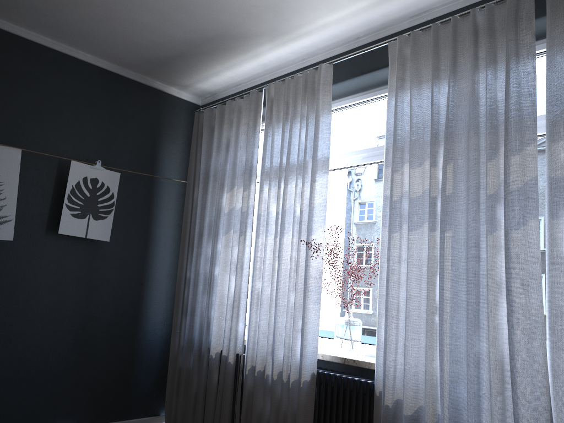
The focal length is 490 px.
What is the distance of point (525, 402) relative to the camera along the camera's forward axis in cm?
210

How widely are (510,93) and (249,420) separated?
2.60 metres

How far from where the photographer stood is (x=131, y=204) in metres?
4.18

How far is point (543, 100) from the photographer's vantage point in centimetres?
268

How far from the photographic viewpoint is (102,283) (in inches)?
156

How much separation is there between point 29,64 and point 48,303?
5.87 feet

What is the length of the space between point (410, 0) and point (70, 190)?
2.73 metres

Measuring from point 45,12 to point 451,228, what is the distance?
3.03m

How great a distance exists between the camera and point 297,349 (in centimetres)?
311

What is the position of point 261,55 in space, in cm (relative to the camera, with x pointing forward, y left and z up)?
(376, 16, 126)

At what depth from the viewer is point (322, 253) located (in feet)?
10.4

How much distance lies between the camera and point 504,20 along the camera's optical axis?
2512 millimetres

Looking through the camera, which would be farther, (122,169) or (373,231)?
(122,169)

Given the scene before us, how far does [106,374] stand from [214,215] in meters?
1.54

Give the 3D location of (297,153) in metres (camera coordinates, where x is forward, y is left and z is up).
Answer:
(3.45, -0.11, 0.47)

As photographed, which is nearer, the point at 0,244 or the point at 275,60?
the point at 0,244

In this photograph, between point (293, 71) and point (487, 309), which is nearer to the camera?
point (487, 309)

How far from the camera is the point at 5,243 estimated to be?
137 inches

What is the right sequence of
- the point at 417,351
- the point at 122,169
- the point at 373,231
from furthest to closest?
the point at 122,169 > the point at 373,231 > the point at 417,351

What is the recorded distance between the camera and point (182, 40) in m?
3.62

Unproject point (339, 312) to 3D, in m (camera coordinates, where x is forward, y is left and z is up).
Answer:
(3.45, -0.40, -0.65)

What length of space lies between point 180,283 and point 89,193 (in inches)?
41.7

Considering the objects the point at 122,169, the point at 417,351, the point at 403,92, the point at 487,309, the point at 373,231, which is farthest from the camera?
the point at 122,169
